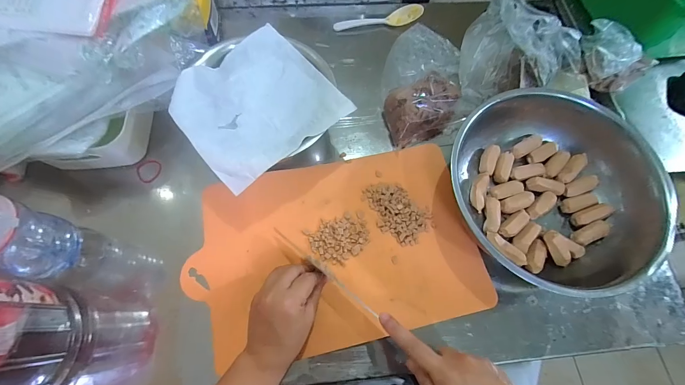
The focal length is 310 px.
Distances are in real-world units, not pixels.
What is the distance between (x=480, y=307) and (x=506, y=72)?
0.327 metres

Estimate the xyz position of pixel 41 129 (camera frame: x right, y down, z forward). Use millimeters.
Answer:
(-340, -71, 350)

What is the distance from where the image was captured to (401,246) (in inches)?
16.19

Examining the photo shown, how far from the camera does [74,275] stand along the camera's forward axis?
38.1cm

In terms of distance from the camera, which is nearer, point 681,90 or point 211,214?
point 211,214

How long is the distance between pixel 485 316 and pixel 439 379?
6.05 inches

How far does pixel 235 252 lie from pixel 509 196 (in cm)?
37.6

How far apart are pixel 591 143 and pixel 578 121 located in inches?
1.48

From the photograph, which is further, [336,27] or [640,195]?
[336,27]

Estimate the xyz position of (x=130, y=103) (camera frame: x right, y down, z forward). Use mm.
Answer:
(-266, -112, 390)

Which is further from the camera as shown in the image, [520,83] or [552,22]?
[520,83]

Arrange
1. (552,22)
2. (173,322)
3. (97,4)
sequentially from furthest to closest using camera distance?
(173,322) → (552,22) → (97,4)

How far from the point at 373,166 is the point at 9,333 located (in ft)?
1.408

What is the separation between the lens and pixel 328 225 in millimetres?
414

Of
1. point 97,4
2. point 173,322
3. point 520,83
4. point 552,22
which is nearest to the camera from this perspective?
point 97,4

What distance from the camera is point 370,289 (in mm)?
393

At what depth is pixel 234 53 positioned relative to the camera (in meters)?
0.414

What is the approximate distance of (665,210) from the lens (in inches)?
14.64

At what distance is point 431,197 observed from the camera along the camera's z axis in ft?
1.439

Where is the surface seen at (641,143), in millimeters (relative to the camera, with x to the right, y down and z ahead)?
(369, -60, 382)

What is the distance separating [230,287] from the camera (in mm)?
381

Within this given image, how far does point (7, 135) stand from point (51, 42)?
0.365 ft

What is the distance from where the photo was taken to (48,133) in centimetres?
35.4
